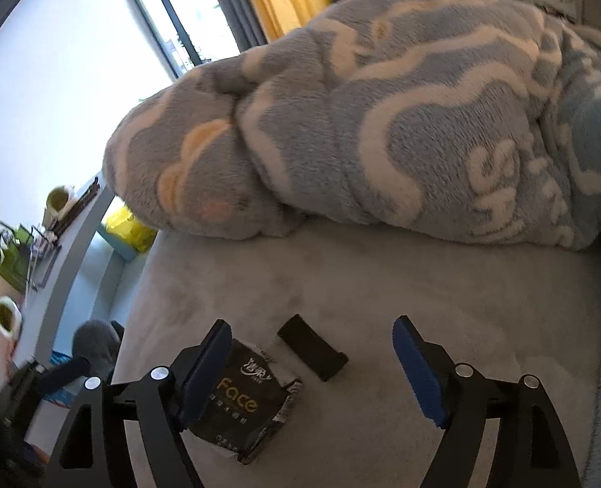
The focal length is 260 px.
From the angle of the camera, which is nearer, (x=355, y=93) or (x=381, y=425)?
(x=381, y=425)

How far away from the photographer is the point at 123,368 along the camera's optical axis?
188 millimetres

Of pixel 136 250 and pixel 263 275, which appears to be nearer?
pixel 263 275

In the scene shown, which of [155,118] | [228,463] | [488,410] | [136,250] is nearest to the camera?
[488,410]

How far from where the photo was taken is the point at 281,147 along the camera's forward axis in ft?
0.54

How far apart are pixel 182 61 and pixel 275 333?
7.772ft

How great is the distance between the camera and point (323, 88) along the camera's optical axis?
0.535ft

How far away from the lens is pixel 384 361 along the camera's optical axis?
145 mm

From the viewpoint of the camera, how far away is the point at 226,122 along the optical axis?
0.585ft

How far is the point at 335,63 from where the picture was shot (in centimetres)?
15.7

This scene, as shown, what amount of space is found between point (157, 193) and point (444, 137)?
0.20 m

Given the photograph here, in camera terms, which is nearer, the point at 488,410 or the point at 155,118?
the point at 488,410

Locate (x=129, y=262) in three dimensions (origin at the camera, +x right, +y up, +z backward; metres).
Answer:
(-0.859, -0.087, -1.079)

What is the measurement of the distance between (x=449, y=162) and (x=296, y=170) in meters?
0.10

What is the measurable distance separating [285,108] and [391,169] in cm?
8.4

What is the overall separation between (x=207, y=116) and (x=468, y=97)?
0.18m

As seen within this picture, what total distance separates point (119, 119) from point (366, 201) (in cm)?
166.9

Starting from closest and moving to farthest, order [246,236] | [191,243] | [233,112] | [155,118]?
[155,118]
[233,112]
[246,236]
[191,243]

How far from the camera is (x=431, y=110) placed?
12.7 cm

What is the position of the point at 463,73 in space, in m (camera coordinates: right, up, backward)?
(0.107, 0.116, -0.117)

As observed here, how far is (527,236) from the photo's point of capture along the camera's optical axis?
144 millimetres

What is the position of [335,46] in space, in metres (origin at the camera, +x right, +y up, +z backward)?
(0.025, 0.154, -0.154)

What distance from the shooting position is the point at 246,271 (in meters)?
0.22
